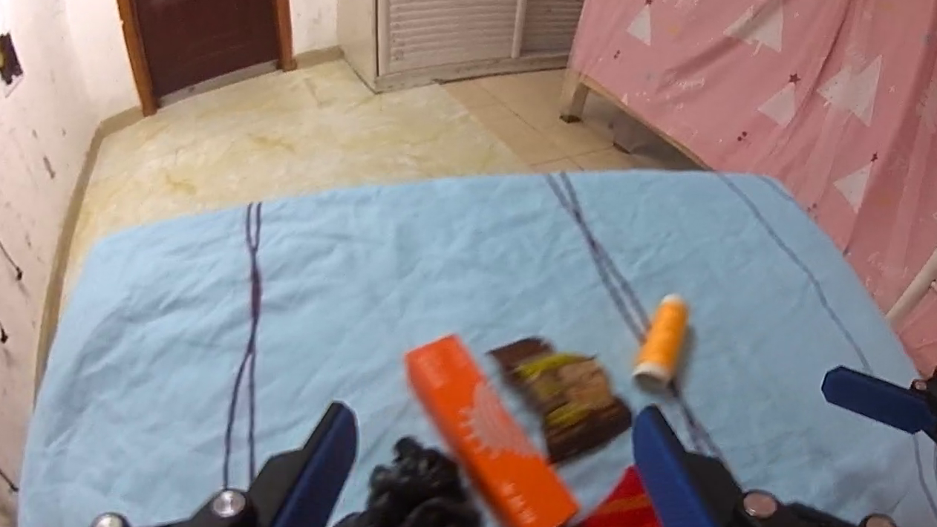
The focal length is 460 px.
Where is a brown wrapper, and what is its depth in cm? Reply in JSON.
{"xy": [561, 404], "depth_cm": 18.6}
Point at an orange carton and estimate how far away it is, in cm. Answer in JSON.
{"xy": [487, 435], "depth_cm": 16.7}
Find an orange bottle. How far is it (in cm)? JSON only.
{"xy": [661, 342], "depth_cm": 21.7}
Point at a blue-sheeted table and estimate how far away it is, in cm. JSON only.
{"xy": [189, 316], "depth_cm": 20.7}
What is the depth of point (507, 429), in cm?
16.9
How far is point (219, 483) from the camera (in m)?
0.157
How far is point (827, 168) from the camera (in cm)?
103.3
